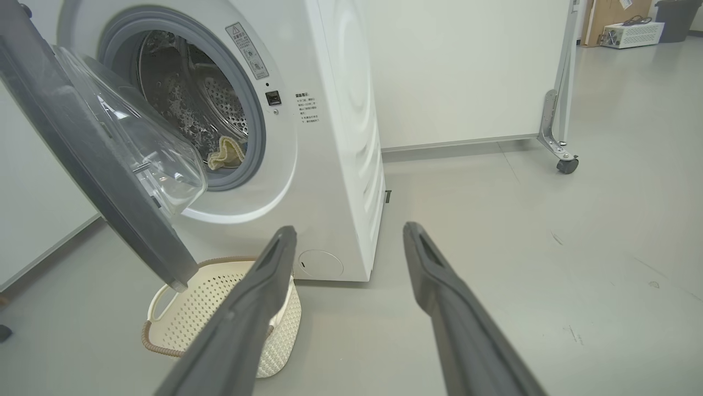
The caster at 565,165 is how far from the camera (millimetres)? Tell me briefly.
The caster at 565,165 sits about 894 mm away.

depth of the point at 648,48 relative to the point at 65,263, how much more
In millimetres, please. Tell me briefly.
1018 mm more distance.

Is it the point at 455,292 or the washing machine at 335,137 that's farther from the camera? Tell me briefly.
The washing machine at 335,137 is deeper.

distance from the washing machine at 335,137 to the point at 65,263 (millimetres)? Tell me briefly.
Roughly 1351 mm.

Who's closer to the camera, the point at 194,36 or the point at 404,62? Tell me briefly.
Pretty sure it's the point at 194,36.

